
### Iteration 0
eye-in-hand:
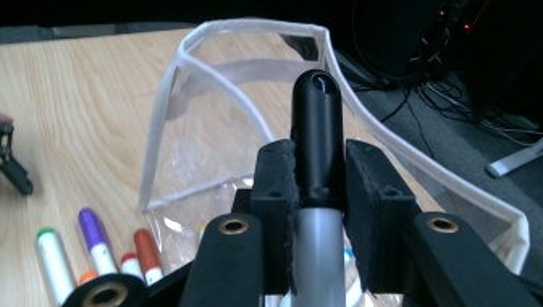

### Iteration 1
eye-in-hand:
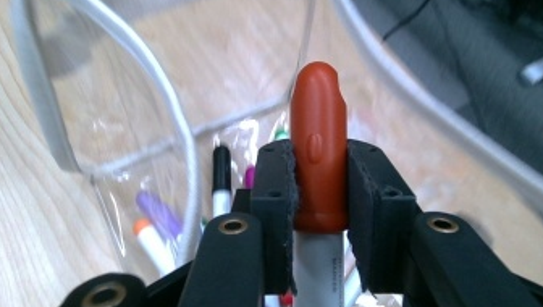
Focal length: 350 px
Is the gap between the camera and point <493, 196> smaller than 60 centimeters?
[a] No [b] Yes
b
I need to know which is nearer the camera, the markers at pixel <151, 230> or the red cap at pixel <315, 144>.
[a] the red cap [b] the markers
a
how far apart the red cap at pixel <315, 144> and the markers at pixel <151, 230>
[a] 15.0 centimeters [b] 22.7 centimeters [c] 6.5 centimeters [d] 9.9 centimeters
b
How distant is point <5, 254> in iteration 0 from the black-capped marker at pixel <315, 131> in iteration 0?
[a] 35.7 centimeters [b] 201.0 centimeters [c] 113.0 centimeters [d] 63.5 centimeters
a
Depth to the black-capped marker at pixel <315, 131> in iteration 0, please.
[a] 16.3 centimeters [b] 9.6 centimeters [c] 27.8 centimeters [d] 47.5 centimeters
b
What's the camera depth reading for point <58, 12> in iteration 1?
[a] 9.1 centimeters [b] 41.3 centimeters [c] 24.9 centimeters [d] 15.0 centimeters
d
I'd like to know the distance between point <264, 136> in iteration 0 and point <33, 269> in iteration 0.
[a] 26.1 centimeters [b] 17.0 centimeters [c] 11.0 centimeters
a
